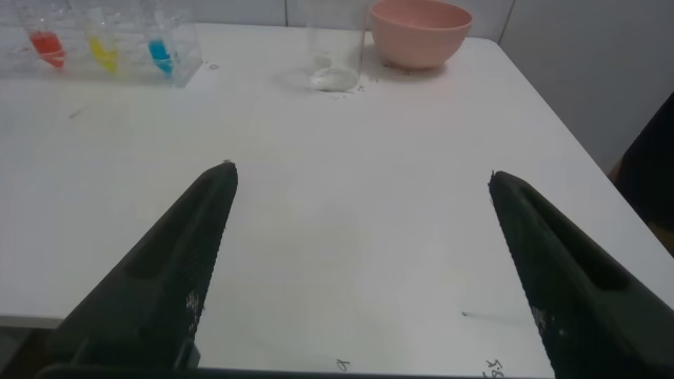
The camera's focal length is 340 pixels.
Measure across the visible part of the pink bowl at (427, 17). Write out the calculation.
Actual span ≈ 12.6 cm
Edge pixels: (373, 34), (467, 34)
Span in the image = 467 - 373 = 94 px
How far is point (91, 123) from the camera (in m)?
0.384
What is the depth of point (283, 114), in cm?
41.0
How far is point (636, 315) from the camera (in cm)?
6.9
